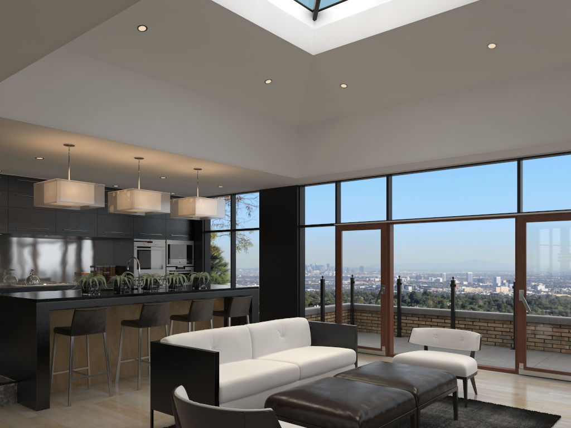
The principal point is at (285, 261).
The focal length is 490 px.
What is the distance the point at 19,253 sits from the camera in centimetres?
816

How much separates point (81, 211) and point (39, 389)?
425 cm

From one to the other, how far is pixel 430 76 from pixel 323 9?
1506 mm

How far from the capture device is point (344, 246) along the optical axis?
7.83 m

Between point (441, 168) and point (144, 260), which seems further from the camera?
point (144, 260)

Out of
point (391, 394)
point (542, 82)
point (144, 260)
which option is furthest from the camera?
point (144, 260)

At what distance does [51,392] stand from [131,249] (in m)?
4.06

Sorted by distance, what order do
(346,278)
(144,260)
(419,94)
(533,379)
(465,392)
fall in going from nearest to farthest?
(465,392)
(533,379)
(419,94)
(346,278)
(144,260)

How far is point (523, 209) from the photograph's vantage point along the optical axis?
6219mm

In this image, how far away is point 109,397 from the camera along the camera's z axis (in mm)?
5185

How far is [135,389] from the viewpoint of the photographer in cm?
550

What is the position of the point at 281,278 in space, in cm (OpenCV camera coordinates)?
(-7, 30, 864)

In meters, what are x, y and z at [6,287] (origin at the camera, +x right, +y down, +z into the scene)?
(-4.26, 0.40, 7.51)

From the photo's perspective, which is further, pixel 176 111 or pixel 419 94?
pixel 419 94

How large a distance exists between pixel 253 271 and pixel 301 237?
50.4 inches

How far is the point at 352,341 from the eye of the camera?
5.22m

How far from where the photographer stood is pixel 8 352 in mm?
5107

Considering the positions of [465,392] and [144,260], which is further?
[144,260]

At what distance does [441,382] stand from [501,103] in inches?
139

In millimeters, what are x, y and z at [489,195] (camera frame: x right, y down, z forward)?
(2690, -867, 6480)

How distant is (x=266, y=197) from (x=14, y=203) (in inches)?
159

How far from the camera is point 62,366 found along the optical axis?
17.9 ft

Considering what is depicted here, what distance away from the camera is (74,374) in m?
5.57
